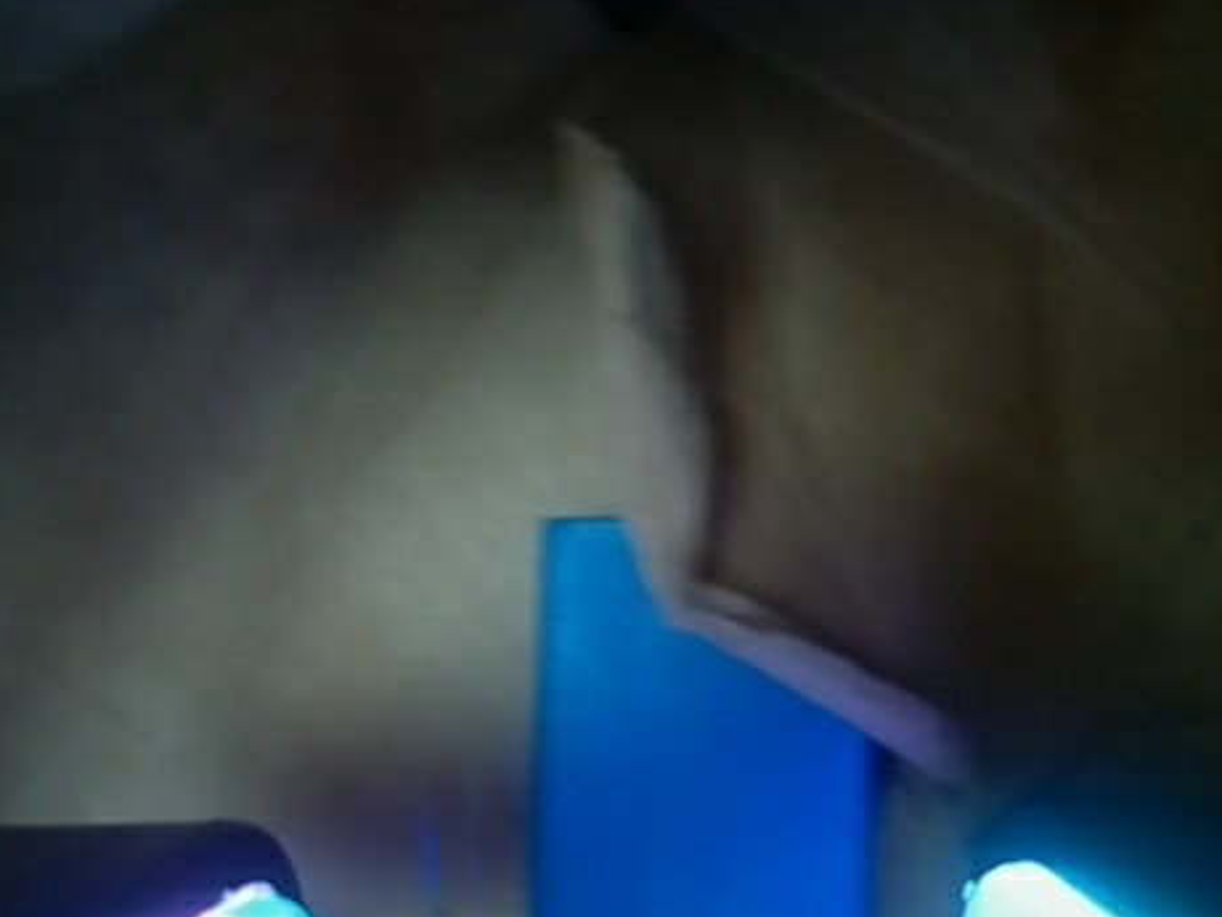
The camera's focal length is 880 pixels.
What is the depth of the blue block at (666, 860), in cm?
7.6
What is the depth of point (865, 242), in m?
0.078
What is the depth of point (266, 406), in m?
0.090
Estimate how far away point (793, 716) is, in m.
0.073
